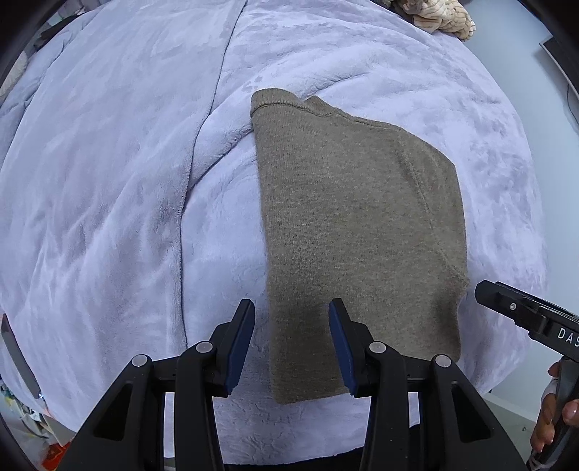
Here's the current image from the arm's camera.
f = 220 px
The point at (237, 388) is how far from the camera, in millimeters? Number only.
185
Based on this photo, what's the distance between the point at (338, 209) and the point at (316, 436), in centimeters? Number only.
24
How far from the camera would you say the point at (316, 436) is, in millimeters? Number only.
174
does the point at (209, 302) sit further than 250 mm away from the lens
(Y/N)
N.
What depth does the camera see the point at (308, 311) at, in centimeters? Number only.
17
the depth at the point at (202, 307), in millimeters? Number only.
198
